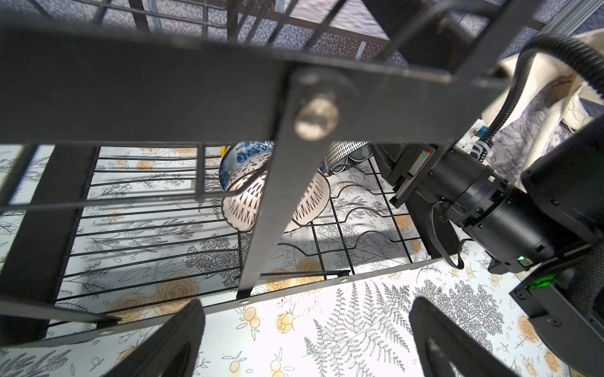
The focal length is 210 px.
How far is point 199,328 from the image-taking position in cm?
9.9

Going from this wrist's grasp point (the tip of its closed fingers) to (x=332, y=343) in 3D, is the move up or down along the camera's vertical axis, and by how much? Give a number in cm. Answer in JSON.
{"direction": "down", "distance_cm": 10.9}

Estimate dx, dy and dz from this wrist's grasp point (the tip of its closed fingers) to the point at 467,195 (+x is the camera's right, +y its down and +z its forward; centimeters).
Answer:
(14.0, -4.3, 8.9)

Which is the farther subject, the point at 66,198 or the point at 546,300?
the point at 66,198

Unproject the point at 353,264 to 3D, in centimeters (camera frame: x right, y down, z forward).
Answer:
(6.3, 9.5, 28.0)

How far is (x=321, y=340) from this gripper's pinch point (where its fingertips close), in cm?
17.2

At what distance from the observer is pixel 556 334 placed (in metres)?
0.151

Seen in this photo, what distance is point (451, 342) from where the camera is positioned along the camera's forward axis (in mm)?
67

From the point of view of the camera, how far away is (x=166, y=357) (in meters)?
0.075

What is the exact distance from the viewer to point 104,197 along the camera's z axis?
24.3 cm

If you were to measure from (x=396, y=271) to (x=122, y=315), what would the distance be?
12.22 inches

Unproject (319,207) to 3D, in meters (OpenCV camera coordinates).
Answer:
(0.017, 0.022, 0.250)

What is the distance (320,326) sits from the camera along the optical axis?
236mm

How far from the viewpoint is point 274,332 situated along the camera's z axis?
22.2 cm

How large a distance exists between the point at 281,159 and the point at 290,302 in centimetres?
23.3

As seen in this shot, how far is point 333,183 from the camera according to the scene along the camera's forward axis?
1.101 feet

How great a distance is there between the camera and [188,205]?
26.3cm

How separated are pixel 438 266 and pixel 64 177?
17.85 inches

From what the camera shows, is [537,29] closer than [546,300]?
No

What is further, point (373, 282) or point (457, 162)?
point (373, 282)

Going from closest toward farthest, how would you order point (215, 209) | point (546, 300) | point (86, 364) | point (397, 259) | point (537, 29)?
point (546, 300) < point (86, 364) < point (215, 209) < point (397, 259) < point (537, 29)

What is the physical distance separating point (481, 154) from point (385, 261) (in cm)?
16.6

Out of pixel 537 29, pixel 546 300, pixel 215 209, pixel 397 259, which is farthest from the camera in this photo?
pixel 537 29

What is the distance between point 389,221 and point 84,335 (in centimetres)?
36.1

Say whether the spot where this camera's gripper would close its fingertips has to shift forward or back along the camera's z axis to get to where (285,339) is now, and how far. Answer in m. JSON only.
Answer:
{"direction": "forward", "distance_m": 0.126}

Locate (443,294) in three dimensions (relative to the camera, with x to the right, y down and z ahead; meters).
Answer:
(0.191, 0.140, 0.295)

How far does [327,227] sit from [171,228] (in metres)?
0.193
